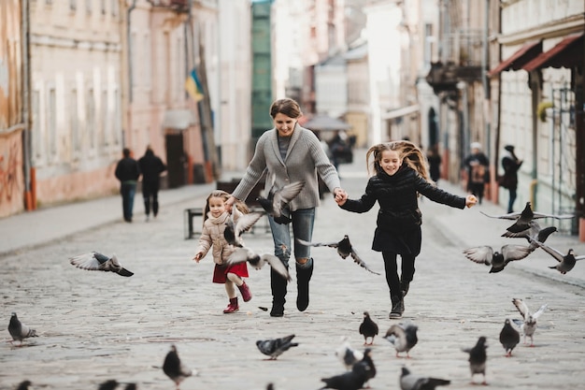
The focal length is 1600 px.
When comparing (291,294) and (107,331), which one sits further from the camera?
(291,294)

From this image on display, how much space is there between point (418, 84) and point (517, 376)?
6319 cm

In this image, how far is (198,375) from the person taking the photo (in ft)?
32.8

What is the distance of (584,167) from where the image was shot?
2448 centimetres

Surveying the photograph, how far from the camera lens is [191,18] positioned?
58.0m

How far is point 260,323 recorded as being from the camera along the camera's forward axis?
1296 cm

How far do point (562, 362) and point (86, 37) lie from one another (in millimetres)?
35677

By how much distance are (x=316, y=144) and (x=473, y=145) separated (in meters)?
26.5

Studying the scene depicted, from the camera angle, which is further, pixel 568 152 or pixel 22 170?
pixel 22 170

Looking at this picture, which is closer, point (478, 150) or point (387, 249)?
point (387, 249)

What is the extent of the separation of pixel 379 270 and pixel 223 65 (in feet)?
186

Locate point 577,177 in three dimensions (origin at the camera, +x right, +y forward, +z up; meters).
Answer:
(4.39, 24.62, 0.27)

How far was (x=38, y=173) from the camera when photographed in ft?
125

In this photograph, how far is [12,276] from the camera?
771 inches

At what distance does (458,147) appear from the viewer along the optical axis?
53219mm

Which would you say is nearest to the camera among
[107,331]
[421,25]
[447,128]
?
[107,331]

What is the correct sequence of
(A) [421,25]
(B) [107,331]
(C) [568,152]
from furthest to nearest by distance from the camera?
1. (A) [421,25]
2. (C) [568,152]
3. (B) [107,331]

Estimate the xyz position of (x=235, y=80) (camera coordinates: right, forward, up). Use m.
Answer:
(-2.72, 77.19, 5.49)

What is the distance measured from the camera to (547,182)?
30.8 metres

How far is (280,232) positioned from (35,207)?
24.7m

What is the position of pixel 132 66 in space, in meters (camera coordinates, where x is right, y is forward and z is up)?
(-5.08, 50.78, 4.06)

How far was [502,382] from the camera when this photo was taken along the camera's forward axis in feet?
31.5

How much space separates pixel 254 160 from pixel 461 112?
40.4 meters
